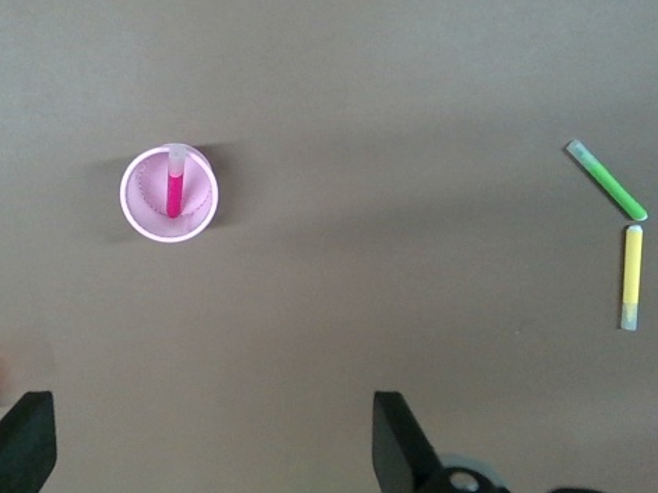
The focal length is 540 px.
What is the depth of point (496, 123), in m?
0.61
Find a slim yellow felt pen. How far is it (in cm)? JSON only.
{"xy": [632, 277], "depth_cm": 65.2}
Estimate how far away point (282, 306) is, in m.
0.64
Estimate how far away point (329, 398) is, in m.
0.66
